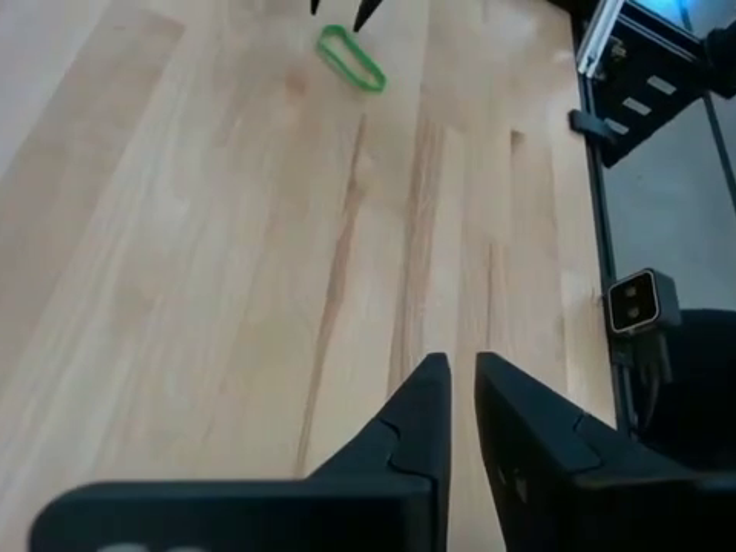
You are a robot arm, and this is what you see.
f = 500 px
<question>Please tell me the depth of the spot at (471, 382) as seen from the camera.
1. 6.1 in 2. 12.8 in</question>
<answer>2. 12.8 in</answer>
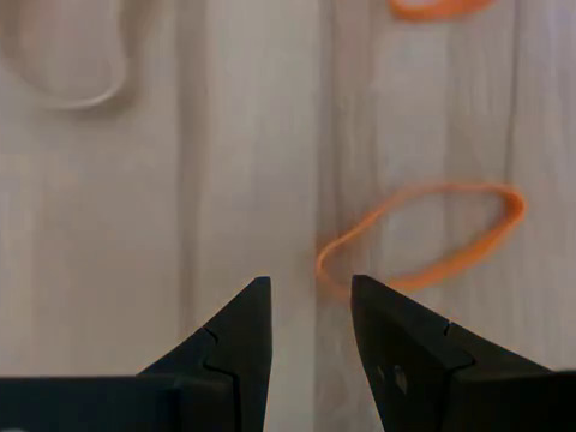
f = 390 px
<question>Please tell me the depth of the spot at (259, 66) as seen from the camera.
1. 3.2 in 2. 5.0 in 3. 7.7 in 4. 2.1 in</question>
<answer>2. 5.0 in</answer>
